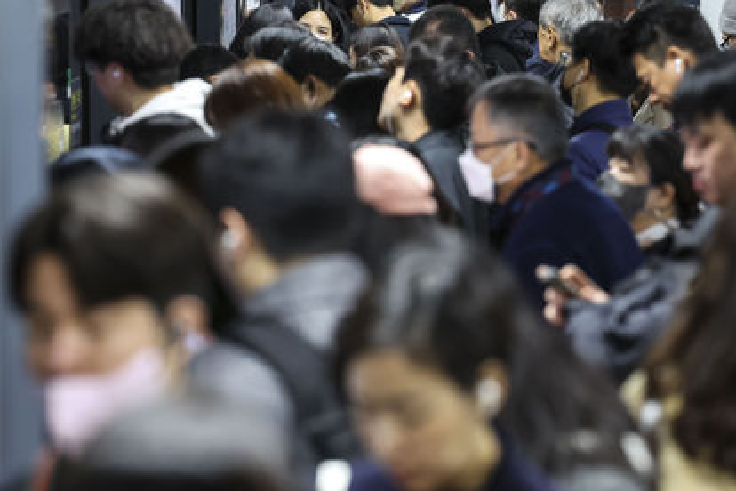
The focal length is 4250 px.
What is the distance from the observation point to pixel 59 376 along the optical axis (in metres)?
4.85

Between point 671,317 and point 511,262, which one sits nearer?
point 671,317

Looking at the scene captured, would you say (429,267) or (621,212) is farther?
(621,212)

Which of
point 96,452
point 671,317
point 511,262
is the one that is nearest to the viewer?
point 96,452

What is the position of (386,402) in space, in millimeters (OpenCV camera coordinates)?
(21, 179, 4850)

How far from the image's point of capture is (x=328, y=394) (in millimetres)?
5562

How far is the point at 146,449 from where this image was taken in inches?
131

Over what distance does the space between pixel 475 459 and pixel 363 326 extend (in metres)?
0.22

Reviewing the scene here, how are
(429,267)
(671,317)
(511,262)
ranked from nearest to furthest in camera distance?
(429,267) → (671,317) → (511,262)

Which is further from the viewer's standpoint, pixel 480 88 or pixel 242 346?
pixel 480 88

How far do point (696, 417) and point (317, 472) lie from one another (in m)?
0.55

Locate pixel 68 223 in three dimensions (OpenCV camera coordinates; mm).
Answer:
(-340, -25, 4833)

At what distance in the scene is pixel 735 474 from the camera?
5.80 m

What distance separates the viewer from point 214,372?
5.33 metres

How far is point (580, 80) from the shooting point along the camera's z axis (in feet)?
40.6

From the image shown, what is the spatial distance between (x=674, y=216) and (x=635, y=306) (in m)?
2.79

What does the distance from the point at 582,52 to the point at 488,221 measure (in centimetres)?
184

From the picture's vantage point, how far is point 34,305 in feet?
16.2

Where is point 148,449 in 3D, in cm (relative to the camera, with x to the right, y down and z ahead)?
(-17, 16, 331)

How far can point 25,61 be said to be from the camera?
20.3ft

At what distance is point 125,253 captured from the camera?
4837 mm

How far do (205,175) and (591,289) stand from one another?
2.14 metres

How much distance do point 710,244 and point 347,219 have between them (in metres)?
0.51
